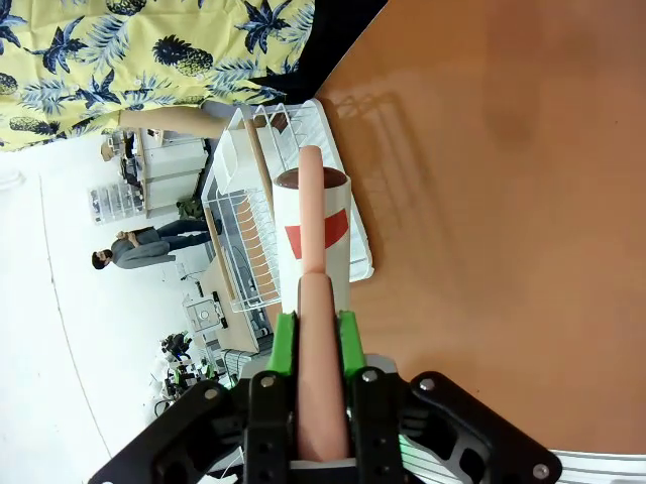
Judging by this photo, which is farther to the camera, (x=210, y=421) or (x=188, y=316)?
(x=188, y=316)

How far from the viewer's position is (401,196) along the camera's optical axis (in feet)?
1.58

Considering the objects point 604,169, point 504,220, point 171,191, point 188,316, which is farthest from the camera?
point 171,191

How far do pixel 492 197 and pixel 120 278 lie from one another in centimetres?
517.8

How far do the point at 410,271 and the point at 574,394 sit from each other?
277 millimetres

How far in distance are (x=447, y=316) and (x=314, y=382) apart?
1.262 ft

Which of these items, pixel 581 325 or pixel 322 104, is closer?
pixel 581 325

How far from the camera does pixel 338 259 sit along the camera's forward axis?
19.9 centimetres

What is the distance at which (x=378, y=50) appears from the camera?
43.8 centimetres

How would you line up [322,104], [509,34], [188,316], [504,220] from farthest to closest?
[188,316] > [322,104] > [504,220] > [509,34]

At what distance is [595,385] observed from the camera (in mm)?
285

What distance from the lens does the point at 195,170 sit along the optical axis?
4.87 m

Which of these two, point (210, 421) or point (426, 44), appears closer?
point (210, 421)

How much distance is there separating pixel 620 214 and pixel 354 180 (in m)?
0.39

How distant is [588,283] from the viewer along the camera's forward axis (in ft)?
0.93

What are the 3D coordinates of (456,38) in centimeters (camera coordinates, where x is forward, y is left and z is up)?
(33.5, -14.5, 23.0)

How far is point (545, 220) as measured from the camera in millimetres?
312

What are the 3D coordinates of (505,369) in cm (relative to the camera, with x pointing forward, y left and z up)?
(39.1, -22.1, -14.7)

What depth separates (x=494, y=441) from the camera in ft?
0.26

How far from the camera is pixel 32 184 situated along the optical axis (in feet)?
13.05

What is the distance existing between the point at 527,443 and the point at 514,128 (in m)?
0.32

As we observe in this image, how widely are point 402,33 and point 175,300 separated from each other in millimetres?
5218

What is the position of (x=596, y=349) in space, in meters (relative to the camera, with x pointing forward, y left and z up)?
(0.283, -0.272, -0.100)
